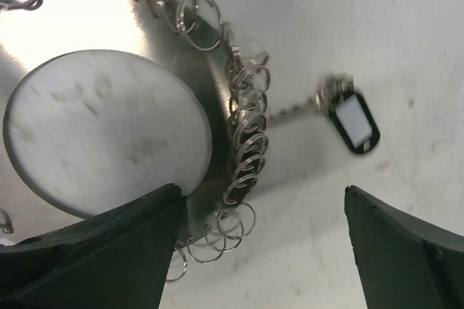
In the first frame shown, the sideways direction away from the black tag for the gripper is left.
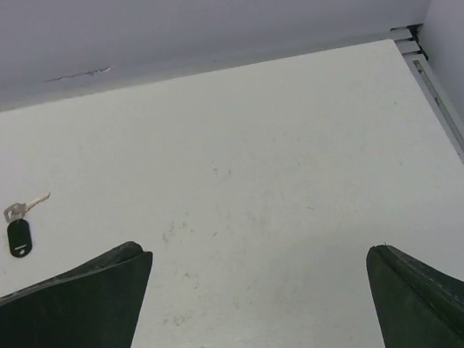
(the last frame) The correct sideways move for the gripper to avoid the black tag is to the right.
